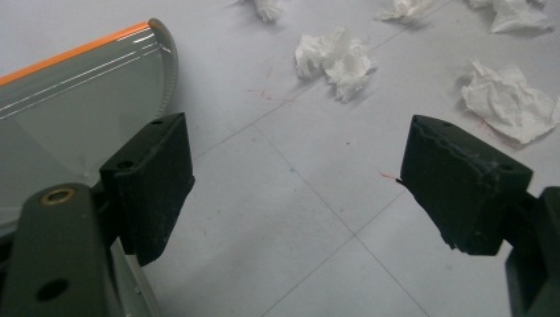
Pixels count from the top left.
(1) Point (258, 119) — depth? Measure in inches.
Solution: 7.5
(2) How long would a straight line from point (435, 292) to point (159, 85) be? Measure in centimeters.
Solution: 21.0
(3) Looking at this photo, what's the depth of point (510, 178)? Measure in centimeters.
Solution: 7.0
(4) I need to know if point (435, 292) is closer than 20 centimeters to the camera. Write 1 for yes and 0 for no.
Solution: 1
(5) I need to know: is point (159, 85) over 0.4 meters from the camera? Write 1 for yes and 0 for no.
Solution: 0
